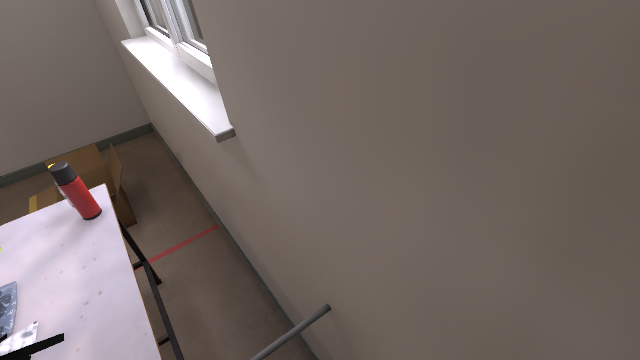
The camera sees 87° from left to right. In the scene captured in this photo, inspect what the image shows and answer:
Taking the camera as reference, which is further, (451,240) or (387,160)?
(387,160)

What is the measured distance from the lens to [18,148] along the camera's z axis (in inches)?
118.99

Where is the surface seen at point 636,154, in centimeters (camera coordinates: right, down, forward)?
(20.3, -1.6, 21.7)

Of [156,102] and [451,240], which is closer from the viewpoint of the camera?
[451,240]

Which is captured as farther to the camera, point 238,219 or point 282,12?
point 238,219

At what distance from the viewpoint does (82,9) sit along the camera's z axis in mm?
2843

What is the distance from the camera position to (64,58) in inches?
115.01

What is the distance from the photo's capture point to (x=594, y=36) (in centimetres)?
20.8

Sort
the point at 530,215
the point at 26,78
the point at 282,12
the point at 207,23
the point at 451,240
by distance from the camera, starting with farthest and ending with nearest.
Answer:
1. the point at 26,78
2. the point at 207,23
3. the point at 282,12
4. the point at 451,240
5. the point at 530,215

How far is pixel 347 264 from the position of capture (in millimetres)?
716

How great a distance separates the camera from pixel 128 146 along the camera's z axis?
11.237ft

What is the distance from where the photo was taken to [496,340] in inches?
16.38

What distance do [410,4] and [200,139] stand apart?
138.3 centimetres

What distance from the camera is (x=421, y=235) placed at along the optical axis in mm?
449

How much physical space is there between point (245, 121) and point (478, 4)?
68.4cm

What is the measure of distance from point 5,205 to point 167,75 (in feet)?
8.402

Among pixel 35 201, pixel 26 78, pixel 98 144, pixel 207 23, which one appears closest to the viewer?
pixel 207 23

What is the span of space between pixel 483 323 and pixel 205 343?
1.645 metres

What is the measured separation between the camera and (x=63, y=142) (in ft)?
10.501

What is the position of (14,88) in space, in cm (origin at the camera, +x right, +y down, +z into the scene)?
(-254.7, -76.3, 282.2)

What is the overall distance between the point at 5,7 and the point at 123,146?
1.358 m

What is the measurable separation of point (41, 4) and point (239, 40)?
121.52 inches

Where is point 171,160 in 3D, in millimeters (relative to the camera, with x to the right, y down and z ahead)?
(-1371, -180, 3126)
